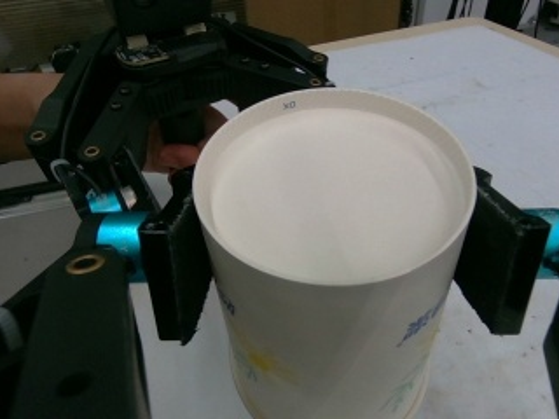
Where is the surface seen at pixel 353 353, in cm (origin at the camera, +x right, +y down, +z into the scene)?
(1.5, 3.0, 7.7)

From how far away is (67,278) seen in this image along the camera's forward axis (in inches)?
2.52

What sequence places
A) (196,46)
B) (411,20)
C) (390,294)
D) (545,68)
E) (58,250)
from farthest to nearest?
(411,20) → (58,250) → (545,68) → (196,46) → (390,294)

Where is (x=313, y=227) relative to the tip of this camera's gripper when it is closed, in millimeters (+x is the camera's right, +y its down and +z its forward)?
(-7, -3, -36)

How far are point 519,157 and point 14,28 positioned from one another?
7.311 feet

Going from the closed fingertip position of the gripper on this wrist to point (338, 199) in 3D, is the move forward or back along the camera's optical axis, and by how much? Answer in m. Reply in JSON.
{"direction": "back", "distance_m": 0.032}

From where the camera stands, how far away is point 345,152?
0.291 feet

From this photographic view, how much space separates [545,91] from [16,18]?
218.0 centimetres

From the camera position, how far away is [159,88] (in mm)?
169

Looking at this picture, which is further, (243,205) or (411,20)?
(411,20)

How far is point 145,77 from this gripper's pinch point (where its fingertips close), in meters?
0.11

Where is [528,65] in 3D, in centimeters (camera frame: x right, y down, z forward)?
(29.5, -17.0, 43.2)

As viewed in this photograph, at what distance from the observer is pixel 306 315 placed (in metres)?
0.07

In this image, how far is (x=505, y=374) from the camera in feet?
0.59

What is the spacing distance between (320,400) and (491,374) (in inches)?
5.38

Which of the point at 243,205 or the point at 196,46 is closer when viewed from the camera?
the point at 243,205

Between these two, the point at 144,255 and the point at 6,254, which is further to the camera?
the point at 6,254

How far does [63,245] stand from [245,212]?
49.90 inches

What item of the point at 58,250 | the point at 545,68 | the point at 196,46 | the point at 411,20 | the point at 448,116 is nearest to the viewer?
the point at 196,46

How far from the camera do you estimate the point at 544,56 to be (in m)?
0.45

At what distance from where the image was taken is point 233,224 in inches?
3.10

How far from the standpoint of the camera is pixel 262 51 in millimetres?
181

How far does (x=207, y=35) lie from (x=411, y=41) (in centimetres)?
43.4

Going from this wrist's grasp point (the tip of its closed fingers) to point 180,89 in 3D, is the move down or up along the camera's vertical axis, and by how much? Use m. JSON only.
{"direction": "up", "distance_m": 0.061}

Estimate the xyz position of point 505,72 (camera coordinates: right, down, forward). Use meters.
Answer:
(0.262, -0.159, 0.425)

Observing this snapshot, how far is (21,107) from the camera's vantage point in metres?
0.27

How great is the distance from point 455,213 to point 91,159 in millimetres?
116
